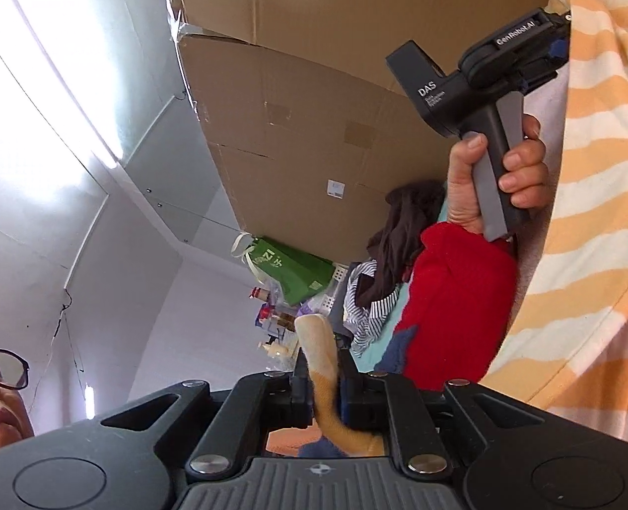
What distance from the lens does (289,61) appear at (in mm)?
533

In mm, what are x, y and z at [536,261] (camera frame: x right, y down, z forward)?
(195, 4, 281)

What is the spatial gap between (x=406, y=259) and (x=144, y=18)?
1443 millimetres

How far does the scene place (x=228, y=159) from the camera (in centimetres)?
90.6

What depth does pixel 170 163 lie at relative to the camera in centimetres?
176.2

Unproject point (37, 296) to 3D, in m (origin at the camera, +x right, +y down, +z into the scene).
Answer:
(-1.179, 0.167, 1.236)

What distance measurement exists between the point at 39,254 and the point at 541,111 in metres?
1.623

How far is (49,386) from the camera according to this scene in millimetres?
1439

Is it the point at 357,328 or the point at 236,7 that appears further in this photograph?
the point at 357,328

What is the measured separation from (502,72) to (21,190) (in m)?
1.409

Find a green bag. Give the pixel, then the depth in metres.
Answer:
(290, 266), 1.439 metres

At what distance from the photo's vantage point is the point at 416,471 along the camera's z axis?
0.054m

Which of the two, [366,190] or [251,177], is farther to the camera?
[251,177]

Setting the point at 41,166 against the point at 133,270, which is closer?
the point at 41,166

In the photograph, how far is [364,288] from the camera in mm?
867

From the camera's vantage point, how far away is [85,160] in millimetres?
1265

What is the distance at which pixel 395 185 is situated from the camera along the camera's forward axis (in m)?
0.783

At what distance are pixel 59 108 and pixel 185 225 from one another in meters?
1.121
